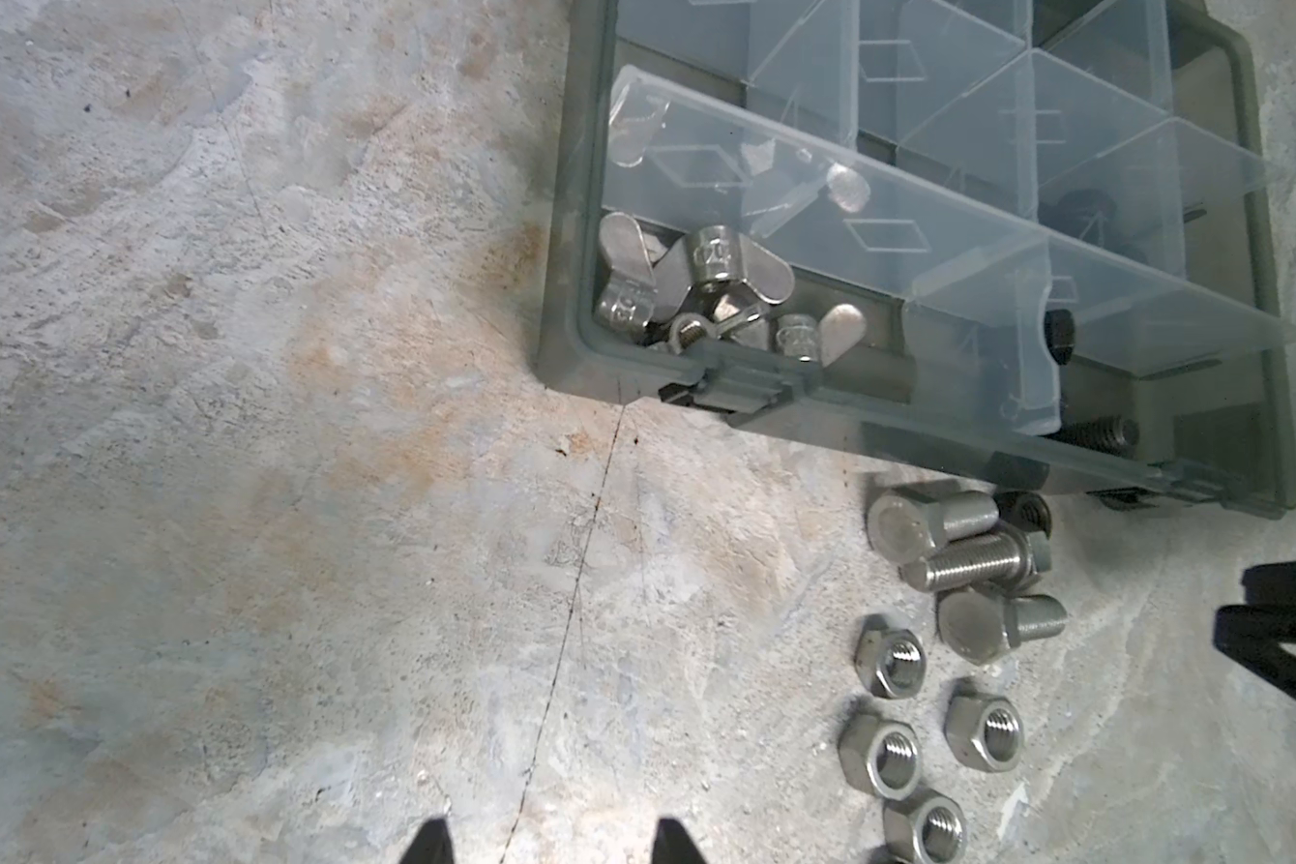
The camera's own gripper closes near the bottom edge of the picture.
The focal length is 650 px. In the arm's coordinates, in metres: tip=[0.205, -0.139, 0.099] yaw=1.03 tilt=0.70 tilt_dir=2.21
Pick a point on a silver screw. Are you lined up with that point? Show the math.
Silver screw: at (1006, 559)
Spot straight below the gripper: (439, 727)
Offset right in the image ≈ 0.202 m
Offset up in the image ≈ 0.047 m
Image right, in the arm's axes = (cos(yaw), sin(yaw)) = (cos(1.03), sin(1.03)) = (0.515, 0.857)
Image up, in the arm's axes = (-sin(yaw), cos(yaw)) = (-0.857, 0.515)
Move = offset right × image right + offset up × image up = 0.202 × (0.515, 0.857) + 0.047 × (-0.857, 0.515) = (0.064, 0.197) m
Goal = tip + move = (0.205, -0.139) + (0.064, 0.197) = (0.269, 0.058) m
Length of the move = √(0.064² + 0.197²) = 0.207 m
Lined up (within 0.02 m)? 0.207 ≥ 0.02, so no
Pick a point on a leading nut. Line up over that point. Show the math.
Leading nut: at (981, 716)
Spot straight below the gripper: (439, 727)
Offset right in the image ≈ 0.191 m
Offset up in the image ≈ -0.005 m
Image right, in the arm's axes = (cos(yaw), sin(yaw)) = (cos(1.03), sin(1.03)) = (0.515, 0.857)
Image up, in the arm's axes = (-sin(yaw), cos(yaw)) = (-0.857, 0.515)
Move = offset right × image right + offset up × image up = 0.191 × (0.515, 0.857) + (-0.005) × (-0.857, 0.515) = (0.103, 0.161) m
Goal = tip + move = (0.205, -0.139) + (0.103, 0.161) = (0.308, 0.022) m
Length of the move = √(0.103² + 0.161²) = 0.191 m
Lined up already (within 0.02 m)? 0.191 ≥ 0.02, so no
